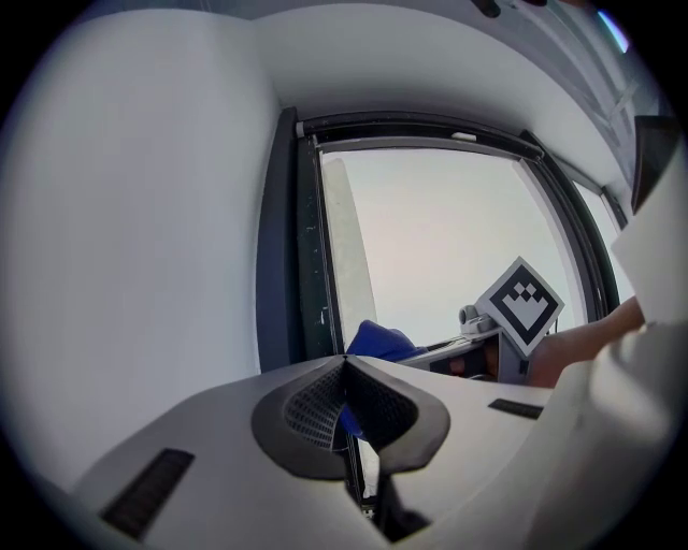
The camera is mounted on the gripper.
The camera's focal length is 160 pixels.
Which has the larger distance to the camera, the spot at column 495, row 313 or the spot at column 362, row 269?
spot at column 362, row 269

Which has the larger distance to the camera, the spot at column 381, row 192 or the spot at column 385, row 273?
spot at column 381, row 192

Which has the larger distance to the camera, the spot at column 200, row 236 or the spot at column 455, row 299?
spot at column 455, row 299

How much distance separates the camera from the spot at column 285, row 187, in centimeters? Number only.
21.2

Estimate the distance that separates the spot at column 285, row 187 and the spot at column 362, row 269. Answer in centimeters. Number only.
18.8

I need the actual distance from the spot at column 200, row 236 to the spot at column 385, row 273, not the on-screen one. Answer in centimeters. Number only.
27.4

